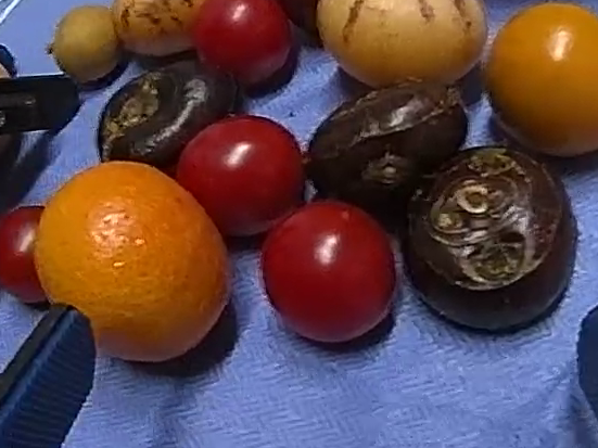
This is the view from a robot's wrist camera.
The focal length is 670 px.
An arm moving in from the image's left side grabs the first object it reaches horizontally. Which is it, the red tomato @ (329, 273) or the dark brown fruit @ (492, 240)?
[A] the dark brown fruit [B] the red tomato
B
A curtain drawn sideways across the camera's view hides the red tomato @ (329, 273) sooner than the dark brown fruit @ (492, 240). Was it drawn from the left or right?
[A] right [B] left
B
